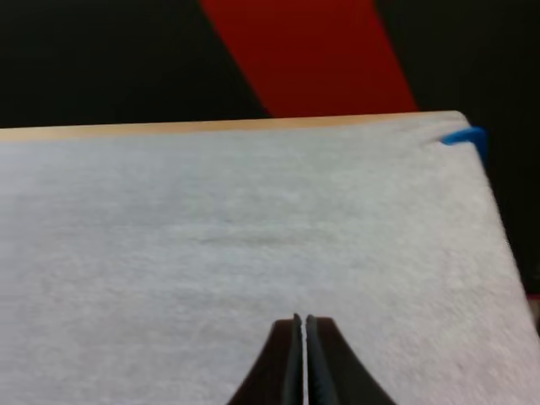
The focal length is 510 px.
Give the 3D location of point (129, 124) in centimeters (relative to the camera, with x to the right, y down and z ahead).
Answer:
(-22.4, -13.2, 79.0)

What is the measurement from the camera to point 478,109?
1.036 meters

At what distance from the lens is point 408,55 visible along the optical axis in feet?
3.220

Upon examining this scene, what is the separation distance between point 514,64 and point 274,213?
65.3 cm

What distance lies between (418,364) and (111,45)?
2.864ft

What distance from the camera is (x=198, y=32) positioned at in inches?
39.10

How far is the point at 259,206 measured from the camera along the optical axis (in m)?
0.601

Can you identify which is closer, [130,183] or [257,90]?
[130,183]

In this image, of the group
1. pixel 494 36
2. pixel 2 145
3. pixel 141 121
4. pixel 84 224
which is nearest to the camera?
pixel 84 224

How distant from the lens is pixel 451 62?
98.1 cm

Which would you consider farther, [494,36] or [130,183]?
[494,36]

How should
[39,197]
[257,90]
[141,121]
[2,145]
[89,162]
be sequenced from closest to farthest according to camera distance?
[39,197], [89,162], [2,145], [257,90], [141,121]

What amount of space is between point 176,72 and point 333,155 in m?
0.518

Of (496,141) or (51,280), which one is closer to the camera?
(51,280)

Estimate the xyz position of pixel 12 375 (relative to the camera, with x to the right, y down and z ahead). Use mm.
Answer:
(-234, 146, 460)

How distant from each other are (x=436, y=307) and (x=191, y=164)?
1.213 feet

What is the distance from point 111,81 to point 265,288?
2.441ft

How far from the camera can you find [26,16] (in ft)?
3.290

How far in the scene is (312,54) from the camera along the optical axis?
0.999m

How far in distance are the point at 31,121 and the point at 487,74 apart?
964mm

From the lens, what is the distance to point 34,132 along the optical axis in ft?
2.621

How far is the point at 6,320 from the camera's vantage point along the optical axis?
51.0cm

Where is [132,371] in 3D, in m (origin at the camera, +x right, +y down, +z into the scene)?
(-0.124, 0.140, 0.448)
